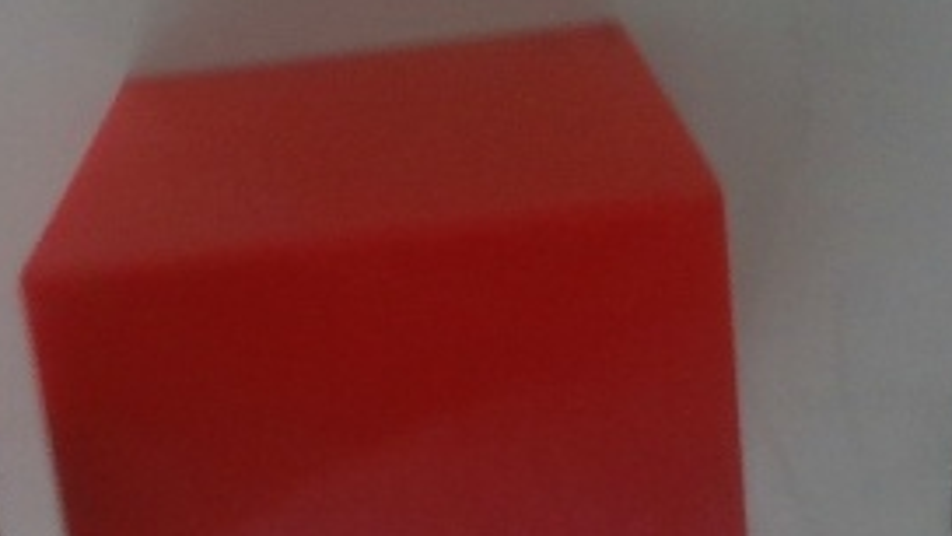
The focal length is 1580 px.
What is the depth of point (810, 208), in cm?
17.2
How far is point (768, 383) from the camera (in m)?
0.177
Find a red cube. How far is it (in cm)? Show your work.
Position in the image: (383, 376)
Edges: (48, 423), (733, 379)
Span in pixels = √((733 - 48)² + (423 - 379)²) = 686 px
True span ≈ 4.9 cm
Distance from the camera = focal length × true span / span in pixels = 1580 × 4.9 / 686 = 11.3 cm
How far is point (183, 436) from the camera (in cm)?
11.3
